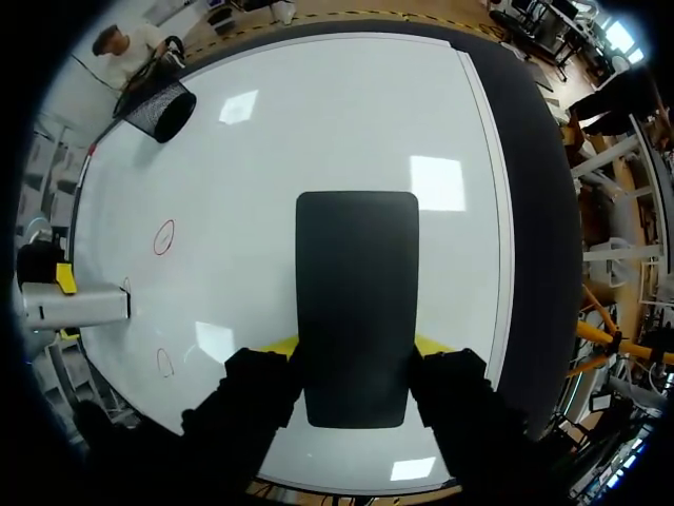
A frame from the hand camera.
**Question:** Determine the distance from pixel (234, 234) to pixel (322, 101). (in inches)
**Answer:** They're about 6 in apart.

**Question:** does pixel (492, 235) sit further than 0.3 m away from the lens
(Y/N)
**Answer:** N.

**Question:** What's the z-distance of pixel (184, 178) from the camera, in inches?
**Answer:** The camera is 7 in from pixel (184, 178).

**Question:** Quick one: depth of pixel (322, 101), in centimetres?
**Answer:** Looks like 18 cm.

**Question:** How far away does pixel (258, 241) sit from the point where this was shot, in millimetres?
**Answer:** Its depth is about 172 mm.

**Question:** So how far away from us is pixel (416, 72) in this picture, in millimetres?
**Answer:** About 172 mm.

